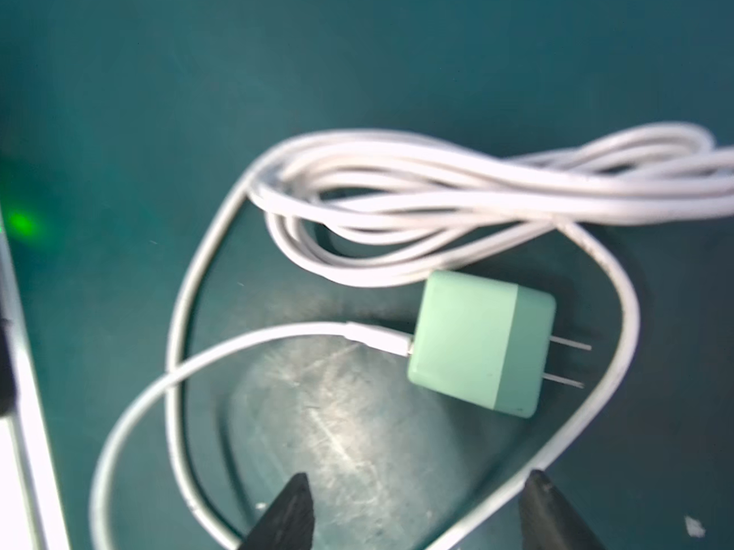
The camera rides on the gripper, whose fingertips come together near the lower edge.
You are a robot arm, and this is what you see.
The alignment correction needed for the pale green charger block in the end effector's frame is 2.0 cm right and 1.4 cm up.
